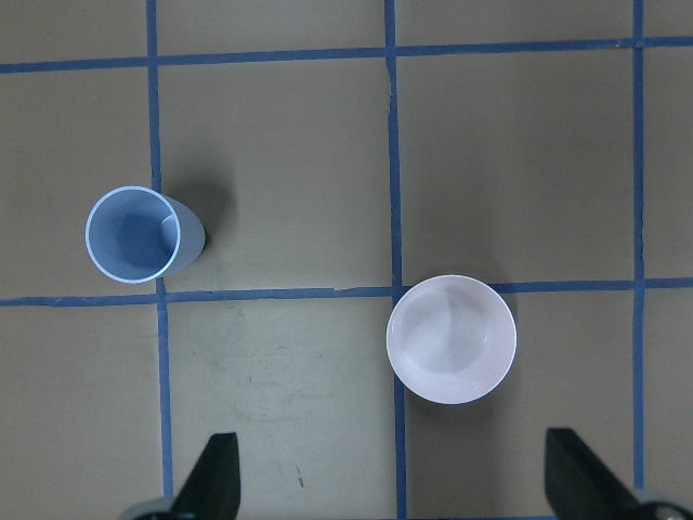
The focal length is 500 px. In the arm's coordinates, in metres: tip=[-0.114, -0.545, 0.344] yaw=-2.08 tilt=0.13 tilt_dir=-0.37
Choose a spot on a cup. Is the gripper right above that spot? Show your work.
Cup: at (143, 237)
Going straight down, the gripper lands at: (371, 324)
Error right in the picture ≈ -0.222 m
Error up in the picture ≈ 0.090 m
Picture right, in the arm's axes = (cos(yaw), sin(yaw)) = (cos(-2.08), sin(-2.08)) = (-0.487, -0.873)
Picture up, in the arm's axes = (-sin(yaw), cos(yaw)) = (0.873, -0.487)
Move = error right * picture right + error up * picture up = -0.222 * (-0.487, -0.873) + 0.090 * (0.873, -0.487) = (0.187, 0.150) m
Goal = tip + move = (-0.114, -0.545) + (0.187, 0.150) = (0.073, -0.395) m
Distance to move = sqrt(0.187^2 + 0.150^2) = 0.240 m
Lined up (within 0.02 m)? 0.240 >= 0.02, so no
